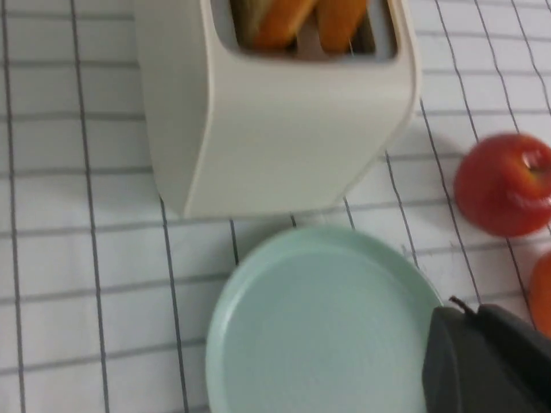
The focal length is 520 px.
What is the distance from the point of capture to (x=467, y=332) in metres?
0.10

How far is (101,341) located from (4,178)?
0.13 metres

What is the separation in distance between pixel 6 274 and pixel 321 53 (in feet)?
0.81

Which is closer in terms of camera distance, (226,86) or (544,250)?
(226,86)

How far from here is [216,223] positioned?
39.6 centimetres

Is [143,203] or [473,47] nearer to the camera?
[143,203]

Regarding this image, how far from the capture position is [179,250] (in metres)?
0.38

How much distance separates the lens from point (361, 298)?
1.332 ft

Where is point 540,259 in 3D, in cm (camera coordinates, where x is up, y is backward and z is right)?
(-4.4, -43.3, 21.9)

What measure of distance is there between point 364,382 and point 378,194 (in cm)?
16.1

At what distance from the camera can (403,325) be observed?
409 mm

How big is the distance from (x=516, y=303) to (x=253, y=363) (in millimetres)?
248

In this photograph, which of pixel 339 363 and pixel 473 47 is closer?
pixel 339 363

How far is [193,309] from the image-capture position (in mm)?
368

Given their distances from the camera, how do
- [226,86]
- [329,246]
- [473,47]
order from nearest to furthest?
[226,86], [329,246], [473,47]

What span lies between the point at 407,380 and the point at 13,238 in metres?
0.30

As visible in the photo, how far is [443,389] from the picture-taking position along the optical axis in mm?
103

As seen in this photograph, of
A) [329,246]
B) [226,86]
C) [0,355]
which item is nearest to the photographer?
[226,86]

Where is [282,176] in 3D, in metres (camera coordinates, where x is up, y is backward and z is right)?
(0.018, -0.310, 0.004)

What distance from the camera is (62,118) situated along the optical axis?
393 millimetres

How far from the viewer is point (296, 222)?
41.8 cm

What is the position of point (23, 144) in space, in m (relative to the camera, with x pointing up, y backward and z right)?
(0.045, -0.376, -0.183)

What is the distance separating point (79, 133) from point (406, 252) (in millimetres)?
281
